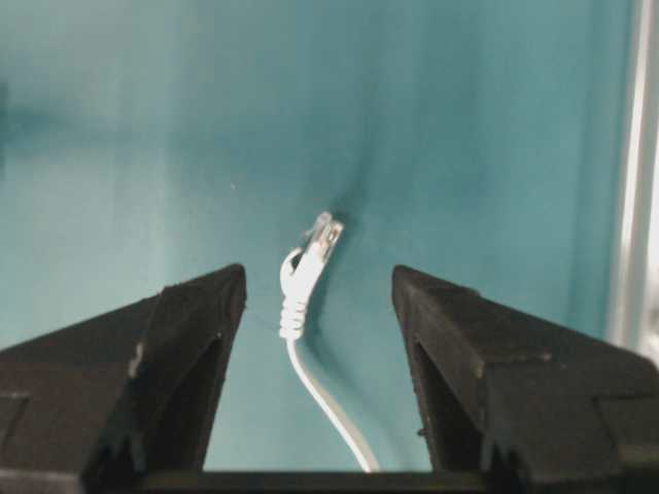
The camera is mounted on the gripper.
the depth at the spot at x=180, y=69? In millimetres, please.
209 millimetres
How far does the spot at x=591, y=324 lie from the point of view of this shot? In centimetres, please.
20.3 centimetres
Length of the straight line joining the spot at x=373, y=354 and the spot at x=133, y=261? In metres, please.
0.083 metres
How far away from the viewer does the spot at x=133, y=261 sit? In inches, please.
8.5 inches
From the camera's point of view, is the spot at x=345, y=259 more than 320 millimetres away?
No
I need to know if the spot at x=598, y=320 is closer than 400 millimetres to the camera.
Yes
